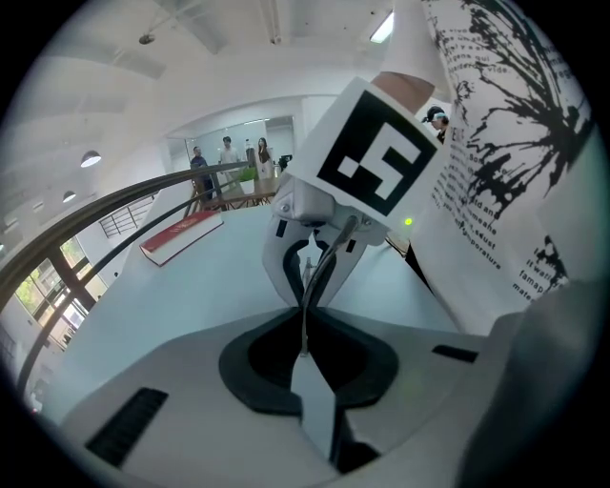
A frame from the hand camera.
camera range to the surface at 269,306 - 7.9 in
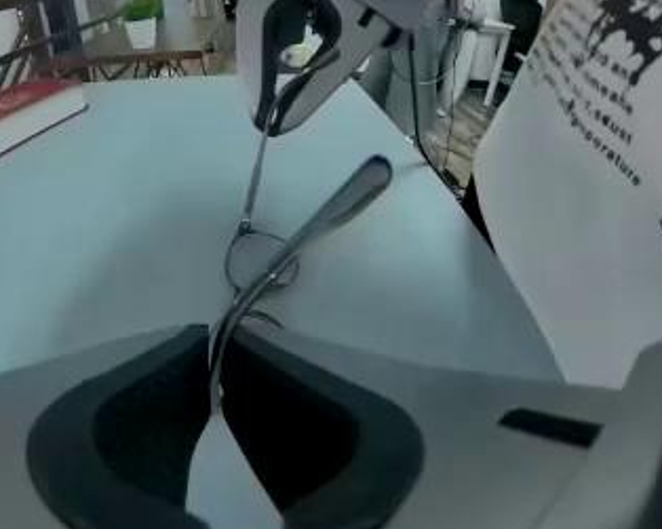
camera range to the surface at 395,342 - 8.8 in
